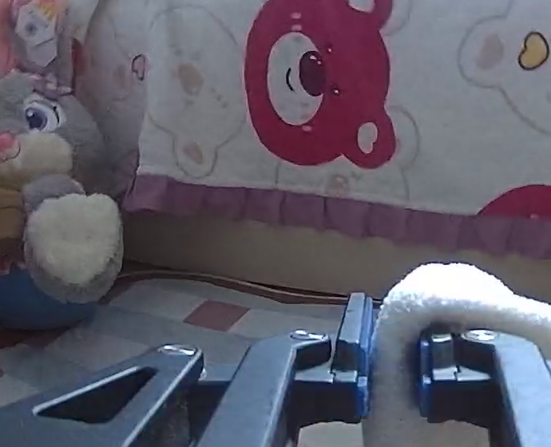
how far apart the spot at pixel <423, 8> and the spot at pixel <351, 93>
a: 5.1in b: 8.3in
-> a
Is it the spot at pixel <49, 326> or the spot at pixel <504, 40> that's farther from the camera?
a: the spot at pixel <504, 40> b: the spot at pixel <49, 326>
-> b
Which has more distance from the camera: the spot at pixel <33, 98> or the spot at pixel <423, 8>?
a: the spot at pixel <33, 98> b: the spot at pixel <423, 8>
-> a
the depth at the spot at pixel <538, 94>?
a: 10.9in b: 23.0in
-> b
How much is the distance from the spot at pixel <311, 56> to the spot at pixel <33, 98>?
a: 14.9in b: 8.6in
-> a
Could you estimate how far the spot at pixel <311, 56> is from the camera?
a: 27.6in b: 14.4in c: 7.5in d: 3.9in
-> a
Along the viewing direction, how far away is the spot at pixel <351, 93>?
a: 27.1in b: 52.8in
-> a
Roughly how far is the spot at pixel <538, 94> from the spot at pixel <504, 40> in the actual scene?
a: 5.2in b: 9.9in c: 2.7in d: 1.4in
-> c
